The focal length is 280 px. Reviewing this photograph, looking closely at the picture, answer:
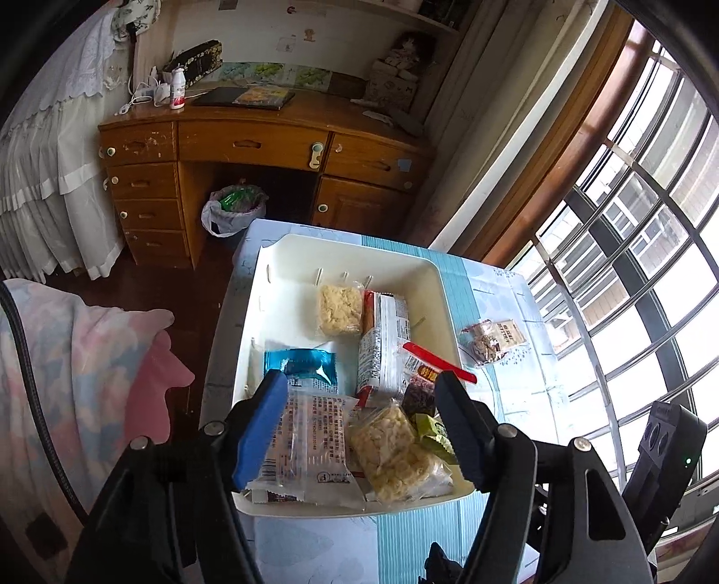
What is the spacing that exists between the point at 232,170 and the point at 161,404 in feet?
3.55

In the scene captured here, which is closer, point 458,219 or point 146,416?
point 146,416

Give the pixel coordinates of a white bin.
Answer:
[438, 294]

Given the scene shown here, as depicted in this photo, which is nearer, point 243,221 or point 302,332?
point 302,332

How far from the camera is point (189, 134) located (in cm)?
60.3

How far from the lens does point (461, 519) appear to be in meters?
0.27

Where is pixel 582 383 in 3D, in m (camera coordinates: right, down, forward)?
(0.553, 0.194, 0.491)

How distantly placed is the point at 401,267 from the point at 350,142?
0.55 m

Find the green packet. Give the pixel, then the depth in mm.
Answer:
[432, 429], 215 mm

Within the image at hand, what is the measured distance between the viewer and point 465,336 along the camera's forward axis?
1.461 ft

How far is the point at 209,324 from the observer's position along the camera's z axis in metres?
0.99

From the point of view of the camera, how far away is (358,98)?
0.99 m

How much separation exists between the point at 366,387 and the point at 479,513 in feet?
0.83

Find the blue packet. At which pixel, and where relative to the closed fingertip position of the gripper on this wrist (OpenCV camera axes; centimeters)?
(301,365), offset (-6.1, 3.1, 16.4)

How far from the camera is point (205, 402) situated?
274mm

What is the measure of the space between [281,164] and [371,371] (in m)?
0.73

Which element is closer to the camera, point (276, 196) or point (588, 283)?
point (588, 283)

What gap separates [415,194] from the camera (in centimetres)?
90.1

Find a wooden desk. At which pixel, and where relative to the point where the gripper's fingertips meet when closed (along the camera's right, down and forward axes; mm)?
(252,144), offset (-314, -516, 555)

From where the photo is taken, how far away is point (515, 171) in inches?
23.91

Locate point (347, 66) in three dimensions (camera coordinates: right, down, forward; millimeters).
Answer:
(-44, -1031, 866)

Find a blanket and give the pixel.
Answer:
[77,360]
